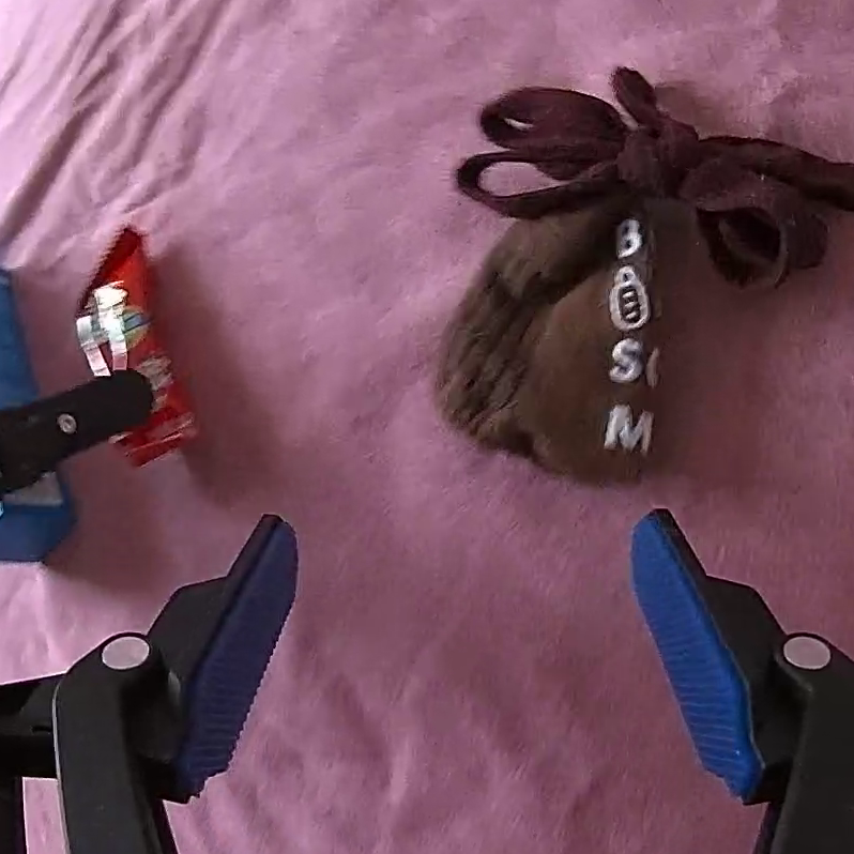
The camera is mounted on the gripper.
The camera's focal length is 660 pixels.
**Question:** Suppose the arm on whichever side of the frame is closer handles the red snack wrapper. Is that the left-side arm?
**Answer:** Yes

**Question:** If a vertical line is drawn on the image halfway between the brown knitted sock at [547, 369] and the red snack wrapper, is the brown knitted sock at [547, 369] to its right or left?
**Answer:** Right

